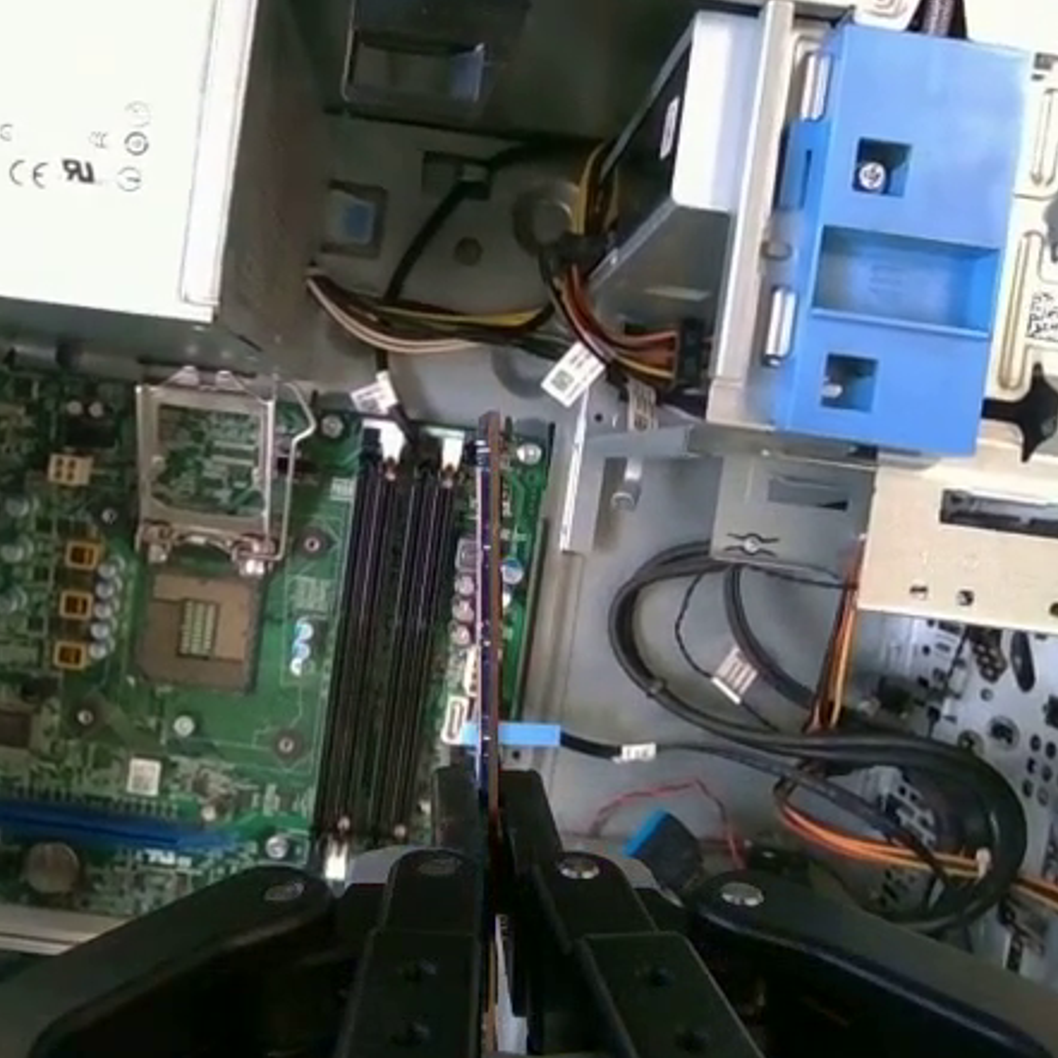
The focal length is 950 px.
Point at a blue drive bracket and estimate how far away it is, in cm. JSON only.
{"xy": [896, 183], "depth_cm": 19.0}
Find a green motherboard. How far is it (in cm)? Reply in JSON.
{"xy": [120, 669], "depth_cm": 34.8}
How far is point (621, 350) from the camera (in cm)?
31.7
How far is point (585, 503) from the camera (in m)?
0.349
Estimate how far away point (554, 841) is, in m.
0.129
